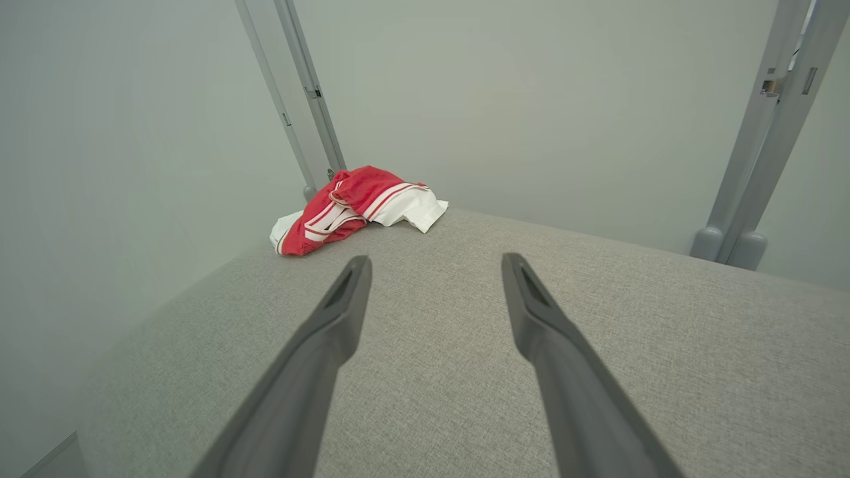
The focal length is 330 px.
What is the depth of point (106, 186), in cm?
56.8
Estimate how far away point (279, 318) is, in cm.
34.7
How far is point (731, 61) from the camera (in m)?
0.41
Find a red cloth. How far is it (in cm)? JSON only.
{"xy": [361, 190], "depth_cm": 45.7}
